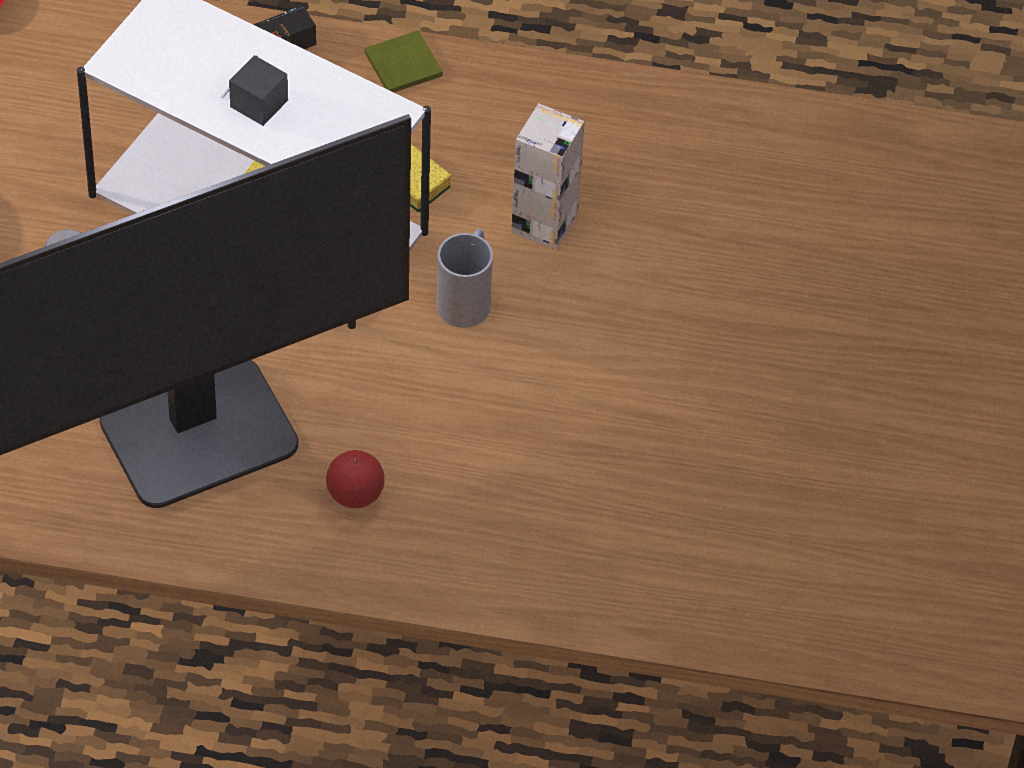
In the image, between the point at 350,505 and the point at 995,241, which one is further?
the point at 995,241

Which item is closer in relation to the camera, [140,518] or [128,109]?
[140,518]

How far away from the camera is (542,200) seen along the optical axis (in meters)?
5.04

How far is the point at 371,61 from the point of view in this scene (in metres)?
5.28

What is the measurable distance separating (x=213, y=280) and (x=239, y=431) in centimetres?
30.6

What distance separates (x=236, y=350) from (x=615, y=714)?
963 millimetres

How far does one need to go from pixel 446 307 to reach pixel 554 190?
207 mm

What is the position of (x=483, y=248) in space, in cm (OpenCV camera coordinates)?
(-3.7, -17.6, 498.9)

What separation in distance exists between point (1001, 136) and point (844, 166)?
0.23 m

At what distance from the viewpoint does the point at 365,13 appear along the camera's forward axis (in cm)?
620.7

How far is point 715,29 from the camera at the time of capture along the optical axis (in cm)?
621.0

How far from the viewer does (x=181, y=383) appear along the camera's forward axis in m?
4.81

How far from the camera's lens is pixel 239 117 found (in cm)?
489.3

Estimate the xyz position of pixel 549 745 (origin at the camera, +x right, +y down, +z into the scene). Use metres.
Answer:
(0.053, 0.510, 5.428)

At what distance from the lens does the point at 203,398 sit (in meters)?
4.88

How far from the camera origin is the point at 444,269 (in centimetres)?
495.0

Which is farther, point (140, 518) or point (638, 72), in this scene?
point (638, 72)
